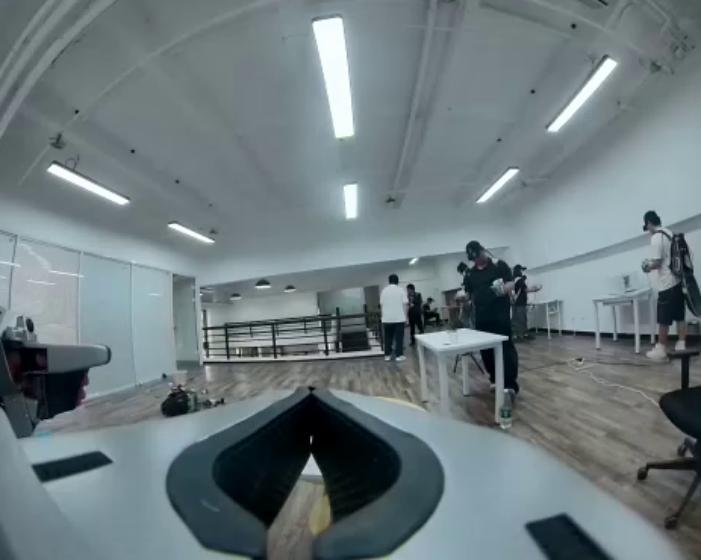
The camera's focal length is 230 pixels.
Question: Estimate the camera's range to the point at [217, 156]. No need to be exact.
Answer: 301 centimeters.

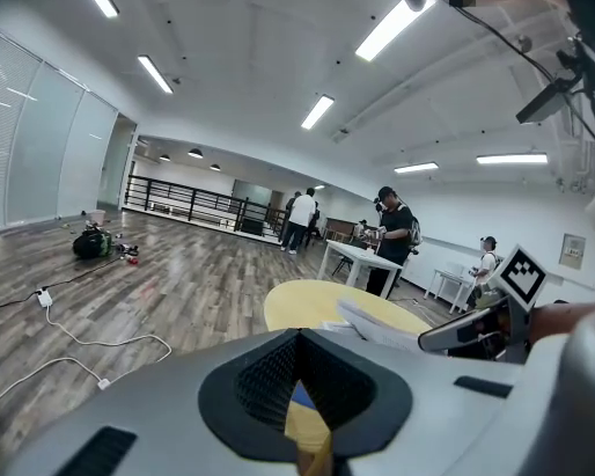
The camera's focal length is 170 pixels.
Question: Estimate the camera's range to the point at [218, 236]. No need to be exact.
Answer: 382 centimeters.

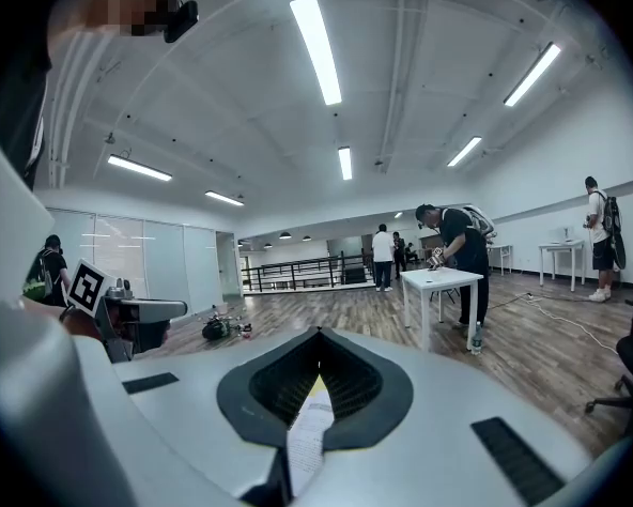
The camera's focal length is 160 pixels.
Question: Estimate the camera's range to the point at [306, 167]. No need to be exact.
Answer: 412 centimeters.

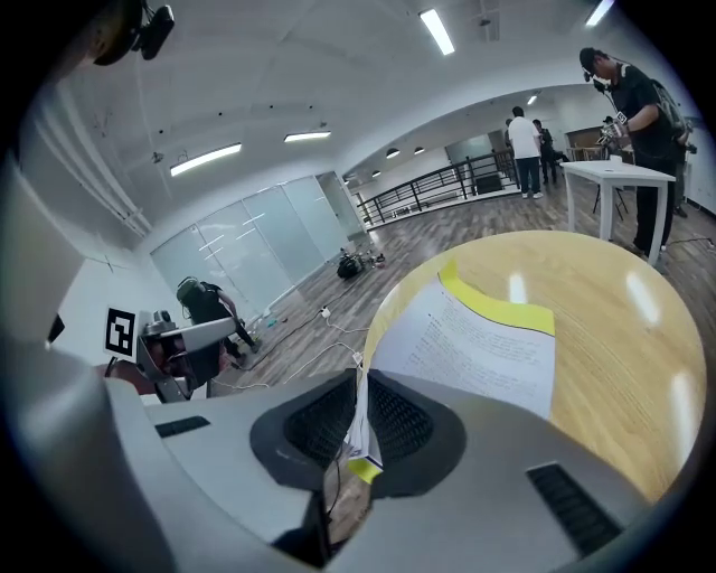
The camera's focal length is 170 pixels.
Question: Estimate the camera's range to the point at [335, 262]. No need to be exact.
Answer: 411 centimeters.

